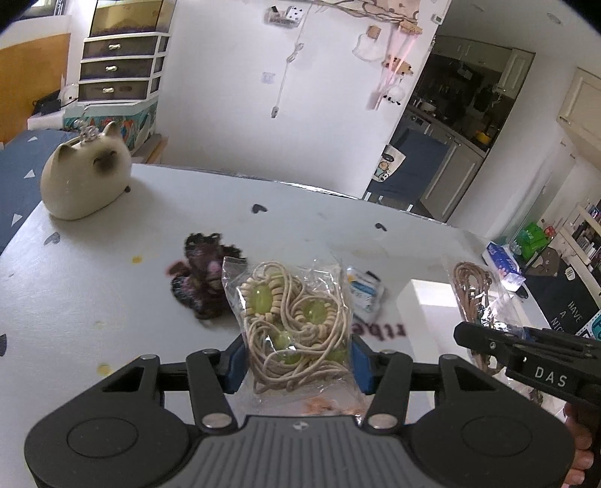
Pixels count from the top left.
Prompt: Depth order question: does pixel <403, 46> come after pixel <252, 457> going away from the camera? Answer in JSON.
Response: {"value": true}

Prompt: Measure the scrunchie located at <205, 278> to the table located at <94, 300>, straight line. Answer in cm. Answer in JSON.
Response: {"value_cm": 14.5}

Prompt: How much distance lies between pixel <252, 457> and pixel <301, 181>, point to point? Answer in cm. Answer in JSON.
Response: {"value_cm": 146.6}

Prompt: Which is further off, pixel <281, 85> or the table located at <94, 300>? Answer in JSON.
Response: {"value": "pixel <281, 85>"}

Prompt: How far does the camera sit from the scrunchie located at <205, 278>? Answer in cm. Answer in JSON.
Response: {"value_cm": 28.9}

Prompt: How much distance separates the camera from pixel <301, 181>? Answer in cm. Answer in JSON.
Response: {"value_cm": 141.7}

